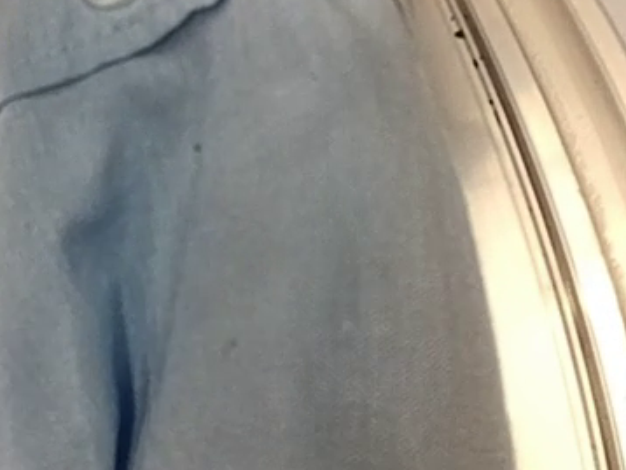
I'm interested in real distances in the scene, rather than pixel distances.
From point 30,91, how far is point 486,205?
4.65 inches

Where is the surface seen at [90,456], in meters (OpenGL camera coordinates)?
(-0.033, -0.034, -0.080)

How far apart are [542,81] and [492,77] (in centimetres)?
1.5

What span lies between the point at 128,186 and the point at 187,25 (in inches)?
1.00

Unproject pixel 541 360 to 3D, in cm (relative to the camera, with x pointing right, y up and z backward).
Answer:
(5.8, -3.1, -13.9)

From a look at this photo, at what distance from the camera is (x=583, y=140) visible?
0.497ft

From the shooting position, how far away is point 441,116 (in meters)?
0.169

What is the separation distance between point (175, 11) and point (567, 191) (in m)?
0.115

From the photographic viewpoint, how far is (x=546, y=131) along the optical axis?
15.6cm

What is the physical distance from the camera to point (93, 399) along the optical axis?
3.20 inches

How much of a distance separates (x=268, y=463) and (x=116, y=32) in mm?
64

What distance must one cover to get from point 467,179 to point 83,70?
4.36 inches

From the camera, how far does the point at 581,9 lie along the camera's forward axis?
16.2cm

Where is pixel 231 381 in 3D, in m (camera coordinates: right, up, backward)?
(-0.010, -0.018, -0.071)

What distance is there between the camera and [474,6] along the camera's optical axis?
0.175 m

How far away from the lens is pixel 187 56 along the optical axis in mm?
80

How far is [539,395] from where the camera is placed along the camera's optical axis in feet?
0.450

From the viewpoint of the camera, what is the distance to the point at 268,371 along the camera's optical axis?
7.0 cm
